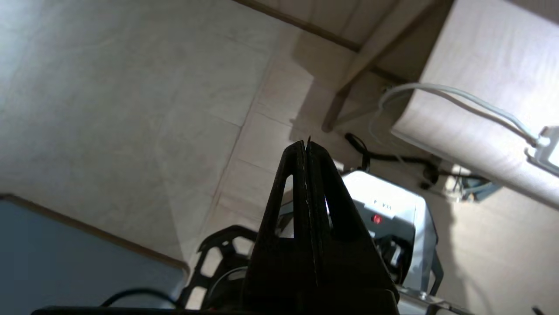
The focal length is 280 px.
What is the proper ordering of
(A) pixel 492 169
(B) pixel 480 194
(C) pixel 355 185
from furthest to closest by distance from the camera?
(B) pixel 480 194, (C) pixel 355 185, (A) pixel 492 169

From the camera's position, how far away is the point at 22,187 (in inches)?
44.03

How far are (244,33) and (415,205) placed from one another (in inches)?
33.57

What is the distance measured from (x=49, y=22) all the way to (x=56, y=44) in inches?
3.54

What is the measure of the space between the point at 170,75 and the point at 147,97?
0.126 m

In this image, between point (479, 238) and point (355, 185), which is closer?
point (355, 185)

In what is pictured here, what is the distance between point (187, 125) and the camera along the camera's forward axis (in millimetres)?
1092

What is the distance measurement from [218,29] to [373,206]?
84.1 centimetres

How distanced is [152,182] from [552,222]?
5.191 feet

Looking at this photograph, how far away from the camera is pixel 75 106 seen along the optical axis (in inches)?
43.41

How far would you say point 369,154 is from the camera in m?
1.081

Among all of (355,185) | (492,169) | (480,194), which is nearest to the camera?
(492,169)

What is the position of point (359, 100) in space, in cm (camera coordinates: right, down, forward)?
(30.5, -23.3, 107.3)

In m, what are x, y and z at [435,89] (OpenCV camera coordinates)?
(0.211, -0.098, 0.378)

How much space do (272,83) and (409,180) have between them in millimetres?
642

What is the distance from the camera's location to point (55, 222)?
106.8cm

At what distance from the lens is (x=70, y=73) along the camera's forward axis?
1095 mm

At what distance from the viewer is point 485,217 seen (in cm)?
110.6

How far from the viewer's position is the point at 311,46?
1.062 meters

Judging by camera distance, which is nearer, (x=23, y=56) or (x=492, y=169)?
(x=492, y=169)

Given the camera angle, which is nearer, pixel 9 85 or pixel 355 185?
pixel 355 185

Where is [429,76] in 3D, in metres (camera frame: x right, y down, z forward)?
(0.203, -0.116, 0.379)

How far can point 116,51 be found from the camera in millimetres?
1077
